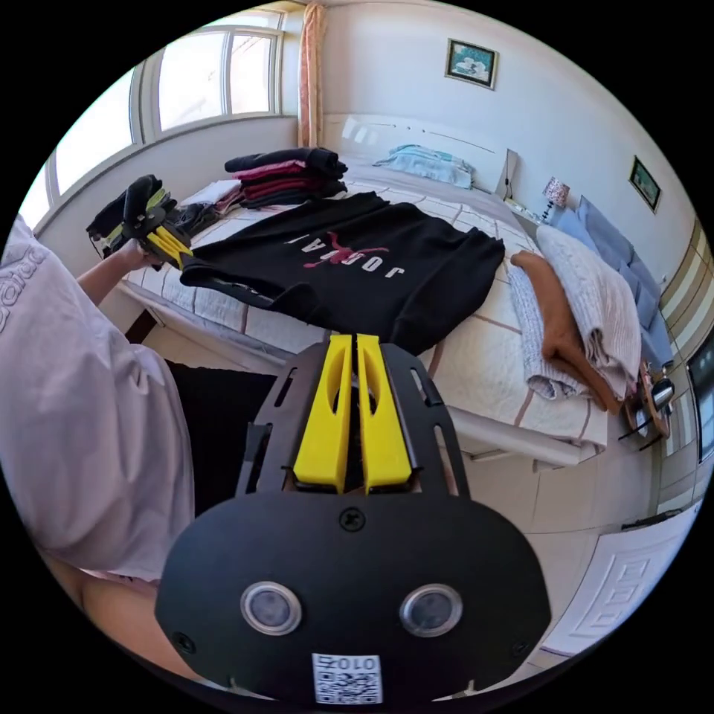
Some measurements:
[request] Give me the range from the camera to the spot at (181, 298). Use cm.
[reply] Roughly 43.4 cm
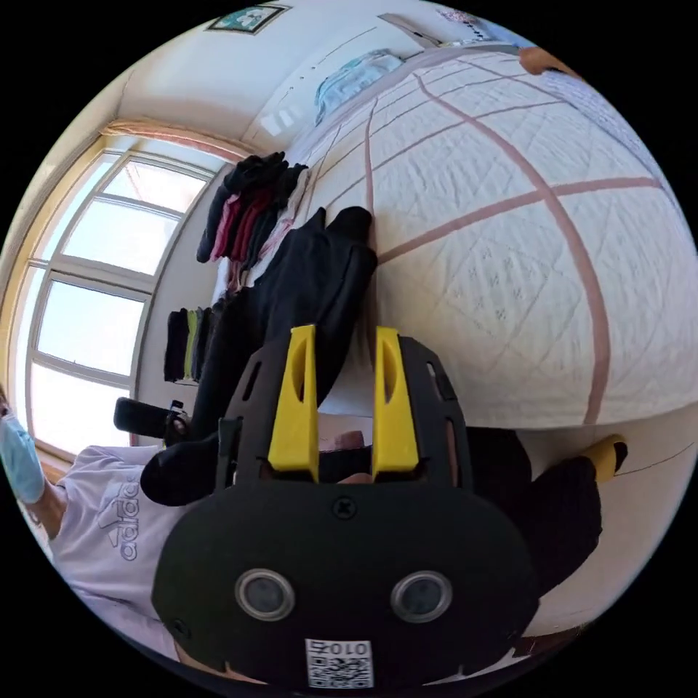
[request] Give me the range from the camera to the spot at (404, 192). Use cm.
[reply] Roughly 19.2 cm
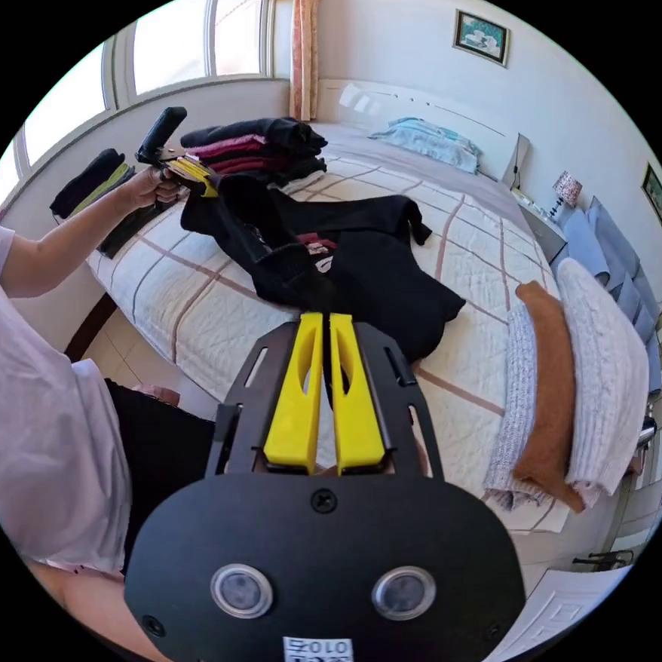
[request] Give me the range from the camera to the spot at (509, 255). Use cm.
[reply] Roughly 49.5 cm
